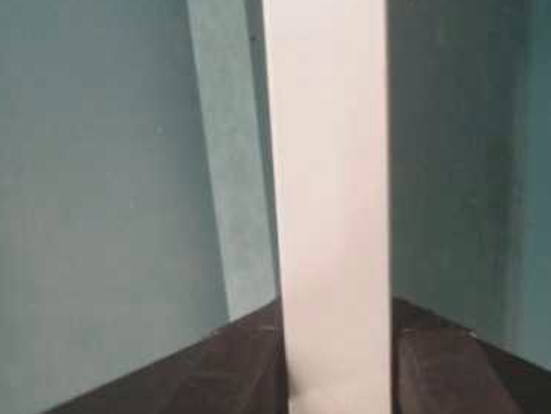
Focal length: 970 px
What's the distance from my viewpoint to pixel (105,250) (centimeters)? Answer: 22.8
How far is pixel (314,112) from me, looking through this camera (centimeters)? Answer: 12.4
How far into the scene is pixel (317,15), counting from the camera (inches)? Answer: 4.7
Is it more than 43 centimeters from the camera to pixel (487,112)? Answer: No
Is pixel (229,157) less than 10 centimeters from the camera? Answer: No
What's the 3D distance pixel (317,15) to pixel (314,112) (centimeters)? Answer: 1.2
